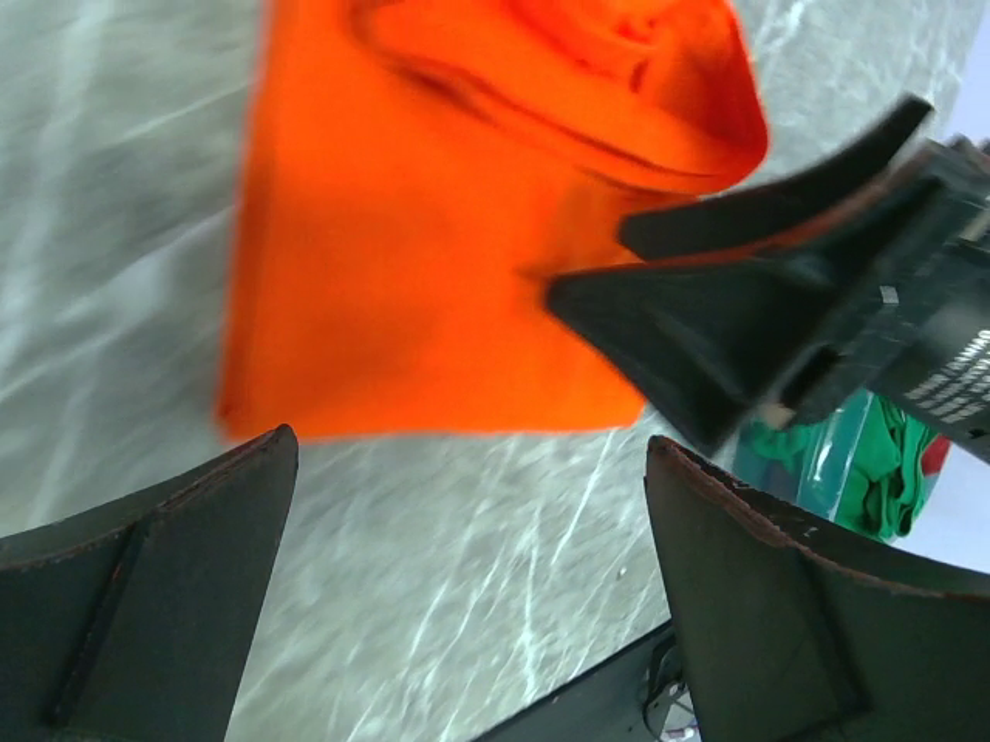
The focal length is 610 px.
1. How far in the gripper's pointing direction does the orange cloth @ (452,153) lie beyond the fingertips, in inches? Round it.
4
